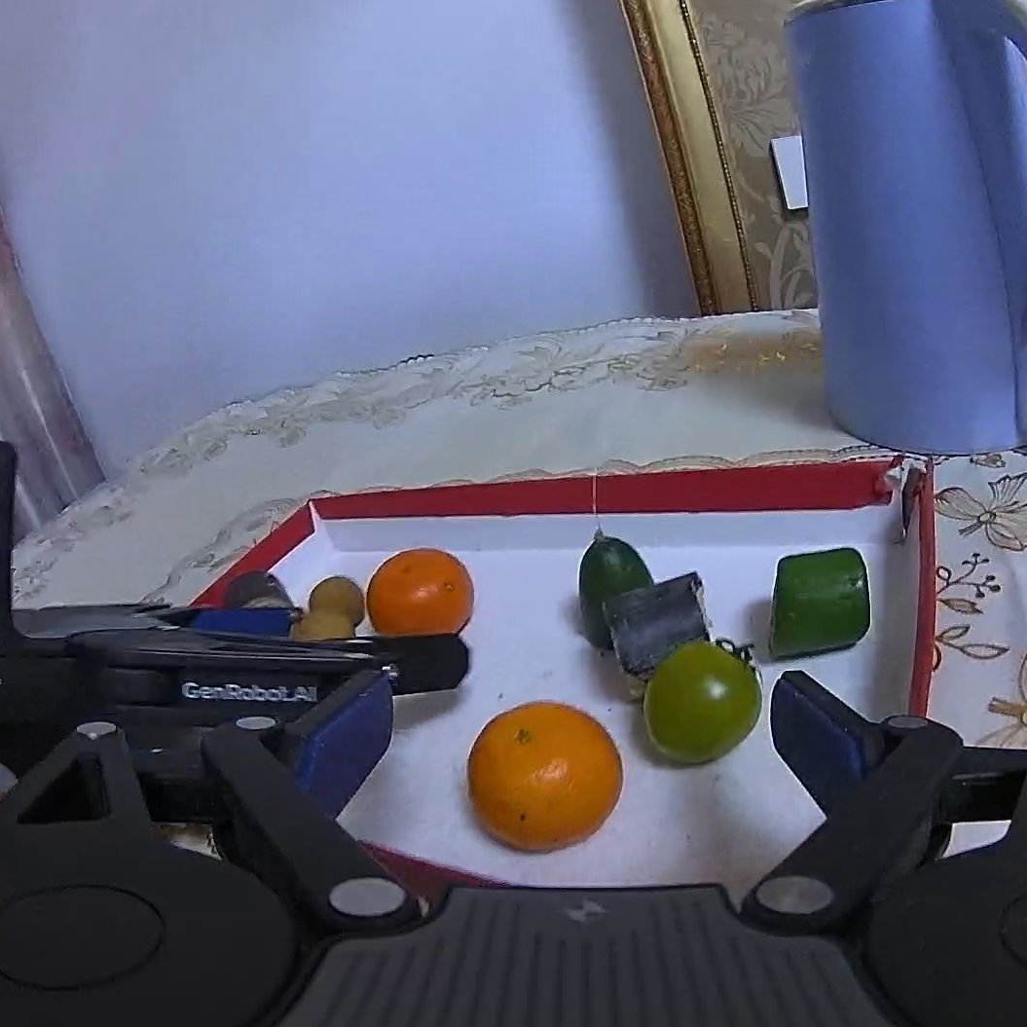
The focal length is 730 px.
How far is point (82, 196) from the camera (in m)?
1.016
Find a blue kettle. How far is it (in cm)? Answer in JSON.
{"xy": [961, 271], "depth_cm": 28.6}
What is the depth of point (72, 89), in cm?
91.6
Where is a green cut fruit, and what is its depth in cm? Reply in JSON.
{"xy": [821, 608], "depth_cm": 22.2}
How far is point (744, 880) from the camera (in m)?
0.170
